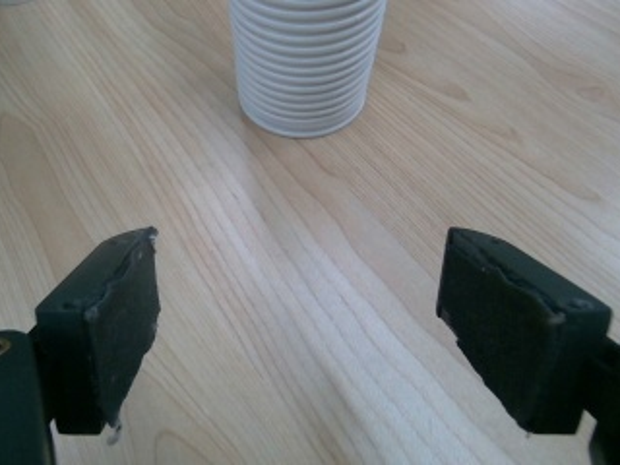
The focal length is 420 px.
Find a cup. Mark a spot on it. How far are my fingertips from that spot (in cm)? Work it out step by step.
Where the fingertips would meet: pixel (297, 256), depth: about 11.2 cm
Cup: pixel (307, 41), depth: about 17.4 cm
Forward = object depth - fingertip depth = 17.4 - 11.2 = 6.2 cm
Right of the fingertips: about 0.9 cm
Down from the fingertips: about -8.6 cm
Straight-line distance = sqrt(forward^2 + right^2 + down^2) = sqrt(6.2^2 + 0.9^2 + (-8.6)^2) = 10.6 cm
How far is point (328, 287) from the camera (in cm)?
18.6
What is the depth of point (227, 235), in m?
0.20
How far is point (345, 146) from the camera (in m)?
0.22
